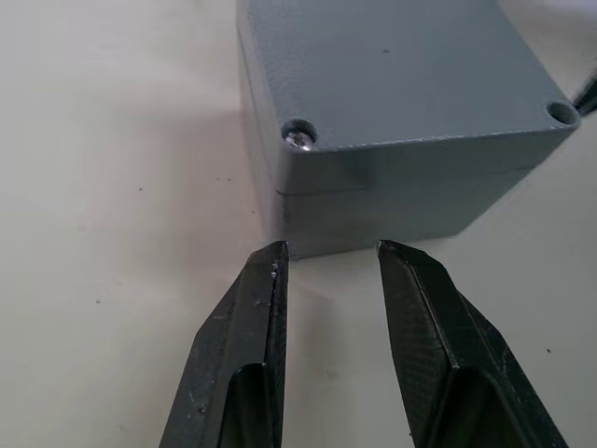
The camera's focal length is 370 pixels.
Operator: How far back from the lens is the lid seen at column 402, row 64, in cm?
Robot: 9.4 centimetres
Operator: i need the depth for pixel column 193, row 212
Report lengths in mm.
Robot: 129 millimetres
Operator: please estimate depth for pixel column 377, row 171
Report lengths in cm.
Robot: 8.7 centimetres
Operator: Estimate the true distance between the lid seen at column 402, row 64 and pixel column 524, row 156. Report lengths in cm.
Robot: 3.9 centimetres
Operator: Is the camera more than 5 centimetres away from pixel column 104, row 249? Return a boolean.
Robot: true
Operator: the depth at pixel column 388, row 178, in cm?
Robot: 9.1 centimetres
